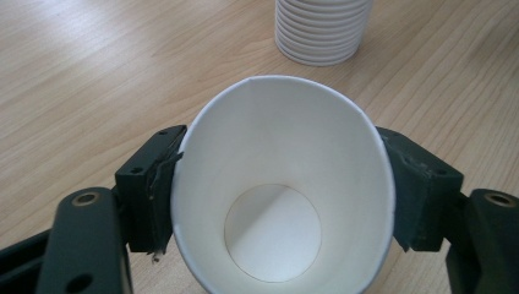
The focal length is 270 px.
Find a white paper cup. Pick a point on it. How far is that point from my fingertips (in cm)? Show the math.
Where the fingertips would meet: pixel (283, 151), depth ≈ 11.2 cm
White paper cup: pixel (283, 194), depth ≈ 14.0 cm
Forward = object depth - fingertip depth = 14.0 - 11.2 = 2.8 cm
Right of the fingertips ≈ 0.3 cm
Down from the fingertips ≈ 2.3 cm
Straight-line distance = √(forward² + right² + down²) = √(2.8² + 0.3² + 2.3²) = 3.6 cm
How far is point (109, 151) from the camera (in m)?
0.18
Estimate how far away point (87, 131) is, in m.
0.19
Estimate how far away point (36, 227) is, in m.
0.16
